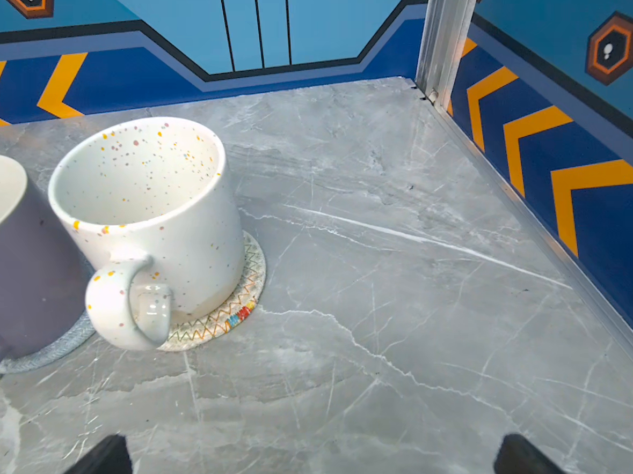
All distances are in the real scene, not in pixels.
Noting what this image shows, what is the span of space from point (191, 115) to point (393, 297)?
311 millimetres

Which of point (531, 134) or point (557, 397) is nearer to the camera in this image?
point (557, 397)

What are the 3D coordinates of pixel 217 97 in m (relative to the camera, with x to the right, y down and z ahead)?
(-0.129, -0.170, 0.479)

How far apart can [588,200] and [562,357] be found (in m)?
0.162

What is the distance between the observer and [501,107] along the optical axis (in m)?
0.413

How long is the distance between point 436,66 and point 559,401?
41.3 cm

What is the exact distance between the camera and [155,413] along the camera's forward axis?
210mm

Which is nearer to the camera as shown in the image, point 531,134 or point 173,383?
point 173,383

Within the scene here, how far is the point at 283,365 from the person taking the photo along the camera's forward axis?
0.746 ft

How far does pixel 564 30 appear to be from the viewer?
0.320m

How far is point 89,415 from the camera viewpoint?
0.210 m

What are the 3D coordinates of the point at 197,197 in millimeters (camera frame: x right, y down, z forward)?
(-58, -18, 177)

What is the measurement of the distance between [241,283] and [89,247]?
0.107m

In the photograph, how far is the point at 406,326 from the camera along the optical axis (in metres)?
0.245

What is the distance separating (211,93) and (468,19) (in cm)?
32.8

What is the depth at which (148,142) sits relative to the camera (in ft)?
0.752

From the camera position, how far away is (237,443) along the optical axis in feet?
0.652

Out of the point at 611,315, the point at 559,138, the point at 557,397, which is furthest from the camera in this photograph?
the point at 559,138

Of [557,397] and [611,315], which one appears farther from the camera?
[611,315]

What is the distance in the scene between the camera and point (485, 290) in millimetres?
263

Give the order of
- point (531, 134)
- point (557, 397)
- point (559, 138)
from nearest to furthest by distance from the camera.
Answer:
point (557, 397) < point (559, 138) < point (531, 134)

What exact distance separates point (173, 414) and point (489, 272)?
236 mm

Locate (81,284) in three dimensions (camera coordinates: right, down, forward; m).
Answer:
(-0.154, 0.030, 0.238)
